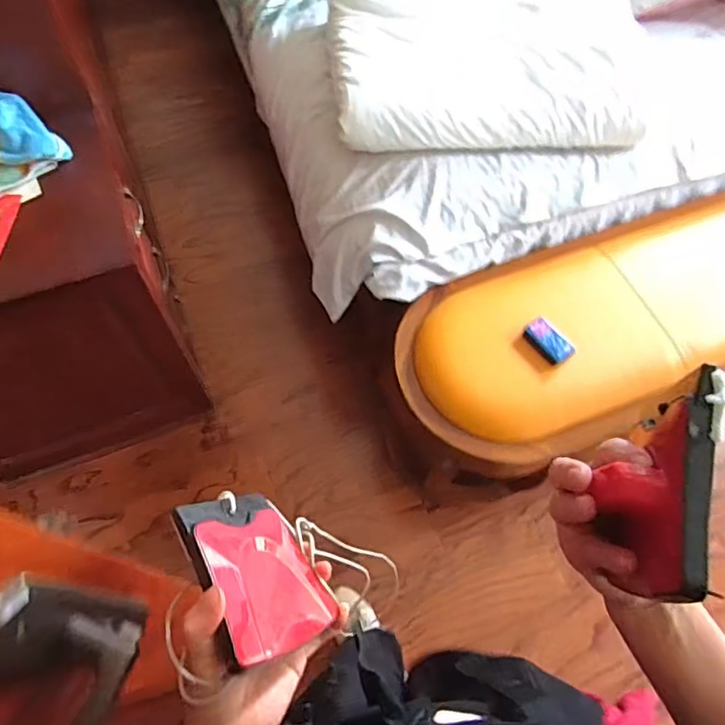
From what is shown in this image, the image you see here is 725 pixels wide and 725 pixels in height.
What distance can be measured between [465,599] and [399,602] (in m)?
0.16

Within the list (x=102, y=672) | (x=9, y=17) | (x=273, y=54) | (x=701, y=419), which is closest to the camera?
(x=701, y=419)

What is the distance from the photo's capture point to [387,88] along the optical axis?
1137mm

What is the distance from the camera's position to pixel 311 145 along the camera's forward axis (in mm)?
1228

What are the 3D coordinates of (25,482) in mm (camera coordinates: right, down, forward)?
(-896, 320, 1463)

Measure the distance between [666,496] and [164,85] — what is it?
281.6 centimetres

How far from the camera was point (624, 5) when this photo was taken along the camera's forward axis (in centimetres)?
118.5

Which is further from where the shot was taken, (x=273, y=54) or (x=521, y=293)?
(x=273, y=54)

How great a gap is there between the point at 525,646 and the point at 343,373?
0.76 metres

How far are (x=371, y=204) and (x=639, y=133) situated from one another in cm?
56.7

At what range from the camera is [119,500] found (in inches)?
60.01

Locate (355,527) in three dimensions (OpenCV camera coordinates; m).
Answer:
(-0.019, 0.433, 1.486)

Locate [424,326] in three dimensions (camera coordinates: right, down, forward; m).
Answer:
(0.126, -0.073, 1.156)

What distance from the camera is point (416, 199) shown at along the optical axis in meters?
1.13

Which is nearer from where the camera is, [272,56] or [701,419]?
[701,419]

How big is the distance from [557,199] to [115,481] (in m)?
1.32

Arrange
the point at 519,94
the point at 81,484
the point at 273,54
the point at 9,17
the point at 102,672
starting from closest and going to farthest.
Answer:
the point at 102,672 → the point at 9,17 → the point at 519,94 → the point at 273,54 → the point at 81,484

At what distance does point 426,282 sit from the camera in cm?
119.2

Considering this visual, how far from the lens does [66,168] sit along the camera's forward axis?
1.01m

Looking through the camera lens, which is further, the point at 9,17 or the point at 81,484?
the point at 81,484

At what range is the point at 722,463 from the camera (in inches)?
64.14

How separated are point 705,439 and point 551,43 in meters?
1.12

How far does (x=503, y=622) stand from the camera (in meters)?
1.31
